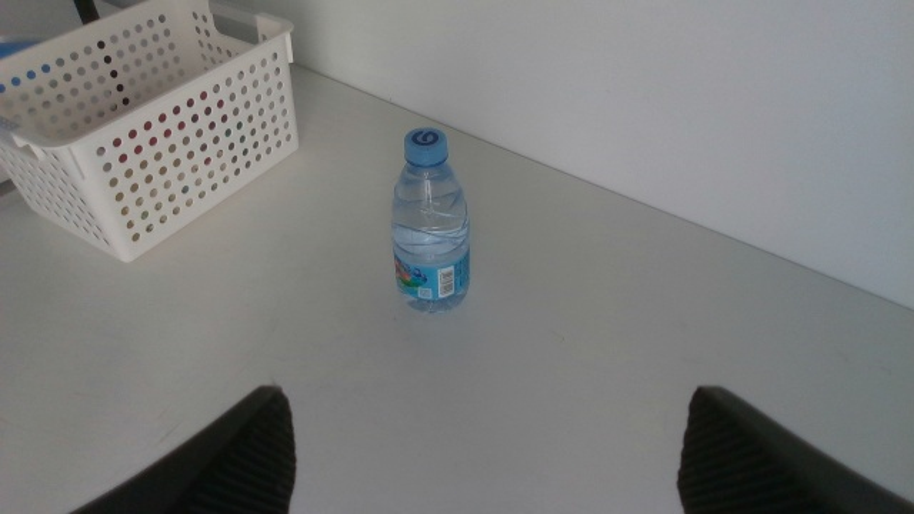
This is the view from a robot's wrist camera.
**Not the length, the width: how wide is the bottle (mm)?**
59 mm

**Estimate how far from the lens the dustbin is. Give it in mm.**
555 mm

